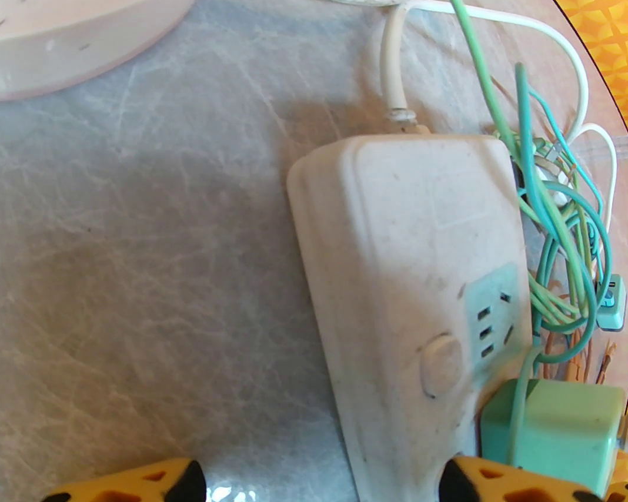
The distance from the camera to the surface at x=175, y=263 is 9.1 cm.
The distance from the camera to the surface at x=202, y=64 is 9.5 cm.
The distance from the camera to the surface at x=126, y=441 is 8.0 cm.
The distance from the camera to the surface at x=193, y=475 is 7.7 cm.
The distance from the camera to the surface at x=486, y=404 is 11.1 cm.
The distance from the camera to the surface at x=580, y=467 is 7.9 cm.
